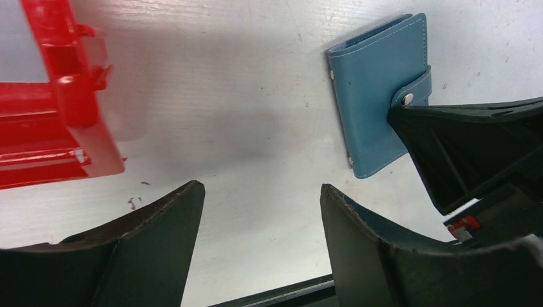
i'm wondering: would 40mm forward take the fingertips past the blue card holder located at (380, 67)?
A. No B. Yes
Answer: A
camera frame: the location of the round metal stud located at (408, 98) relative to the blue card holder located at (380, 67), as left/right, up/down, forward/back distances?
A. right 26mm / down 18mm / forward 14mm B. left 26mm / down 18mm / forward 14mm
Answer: A
